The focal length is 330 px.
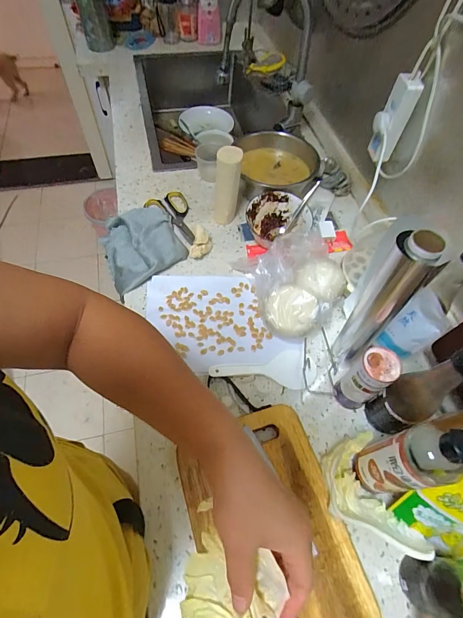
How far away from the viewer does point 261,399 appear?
0.564m

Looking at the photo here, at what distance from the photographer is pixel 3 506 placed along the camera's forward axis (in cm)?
18.3

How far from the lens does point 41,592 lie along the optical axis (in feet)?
0.624

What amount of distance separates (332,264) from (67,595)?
577 millimetres

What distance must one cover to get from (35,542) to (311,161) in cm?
85.9

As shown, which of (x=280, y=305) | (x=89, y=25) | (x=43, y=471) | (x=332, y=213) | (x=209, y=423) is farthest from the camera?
(x=89, y=25)

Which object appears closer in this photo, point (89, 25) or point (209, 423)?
point (209, 423)

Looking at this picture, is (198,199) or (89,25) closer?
(198,199)

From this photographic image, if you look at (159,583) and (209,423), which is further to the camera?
(159,583)

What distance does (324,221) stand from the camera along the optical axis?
761 millimetres

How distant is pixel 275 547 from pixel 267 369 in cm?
35.2

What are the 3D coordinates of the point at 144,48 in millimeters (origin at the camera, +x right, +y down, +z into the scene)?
(-311, -934, 1191)

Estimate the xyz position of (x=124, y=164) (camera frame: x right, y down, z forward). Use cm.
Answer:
(-28.3, -38.1, 87.8)

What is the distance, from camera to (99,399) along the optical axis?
131.1 centimetres

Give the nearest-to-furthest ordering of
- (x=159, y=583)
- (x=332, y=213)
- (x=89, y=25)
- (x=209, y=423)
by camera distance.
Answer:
(x=209, y=423) → (x=159, y=583) → (x=332, y=213) → (x=89, y=25)

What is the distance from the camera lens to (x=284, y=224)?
74.5cm

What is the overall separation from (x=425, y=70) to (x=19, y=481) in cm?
80.9

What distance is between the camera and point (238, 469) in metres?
0.248

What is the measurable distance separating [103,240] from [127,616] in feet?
2.058

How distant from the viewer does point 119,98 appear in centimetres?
104.4

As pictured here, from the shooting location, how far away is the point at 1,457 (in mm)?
193

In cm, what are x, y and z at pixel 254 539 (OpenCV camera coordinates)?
(1.6, 16.5, 23.8)

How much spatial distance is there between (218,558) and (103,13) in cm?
159.8
